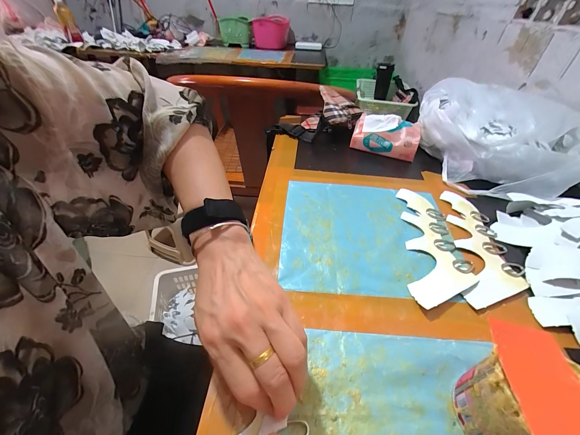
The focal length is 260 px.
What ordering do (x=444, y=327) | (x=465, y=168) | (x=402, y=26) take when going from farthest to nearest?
1. (x=402, y=26)
2. (x=465, y=168)
3. (x=444, y=327)

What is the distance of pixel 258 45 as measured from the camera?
4.585ft

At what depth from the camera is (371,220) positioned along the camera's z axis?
1.279ft

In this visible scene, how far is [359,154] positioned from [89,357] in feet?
1.75

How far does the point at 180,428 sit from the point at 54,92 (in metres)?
0.51

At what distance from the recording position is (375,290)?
0.30m

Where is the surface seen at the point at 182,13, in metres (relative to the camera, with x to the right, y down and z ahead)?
(-0.587, -1.113, 1.392)

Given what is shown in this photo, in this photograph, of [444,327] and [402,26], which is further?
[402,26]

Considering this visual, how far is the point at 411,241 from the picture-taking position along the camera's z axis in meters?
0.36

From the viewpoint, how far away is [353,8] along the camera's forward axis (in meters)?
1.46

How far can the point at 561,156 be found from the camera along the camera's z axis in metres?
0.41

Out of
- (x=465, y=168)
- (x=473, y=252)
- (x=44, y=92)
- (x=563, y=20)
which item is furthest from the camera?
(x=563, y=20)

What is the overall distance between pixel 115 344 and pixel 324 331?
225 millimetres

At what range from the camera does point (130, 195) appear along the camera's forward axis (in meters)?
0.31

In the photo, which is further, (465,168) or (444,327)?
(465,168)

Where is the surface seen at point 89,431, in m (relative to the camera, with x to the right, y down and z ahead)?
(-0.187, 0.200, 0.238)

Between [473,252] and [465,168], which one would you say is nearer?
[473,252]

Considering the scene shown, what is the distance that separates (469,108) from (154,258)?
1246 millimetres

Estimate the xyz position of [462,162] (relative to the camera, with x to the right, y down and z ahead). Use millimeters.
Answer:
(327, -105, 486)

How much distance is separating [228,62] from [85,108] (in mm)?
1044

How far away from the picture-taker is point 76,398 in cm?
23.1

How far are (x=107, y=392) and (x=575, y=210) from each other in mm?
612

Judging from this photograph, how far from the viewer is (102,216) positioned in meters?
0.28
